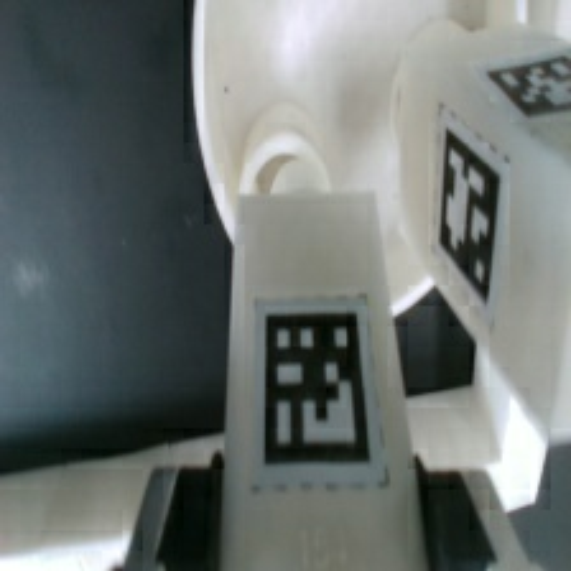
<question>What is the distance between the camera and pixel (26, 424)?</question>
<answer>About 19.1 centimetres from the camera.</answer>
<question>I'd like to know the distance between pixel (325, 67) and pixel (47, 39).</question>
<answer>Just about 9.9 centimetres.</answer>
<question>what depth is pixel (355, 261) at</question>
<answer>Depth: 9.1 centimetres.</answer>
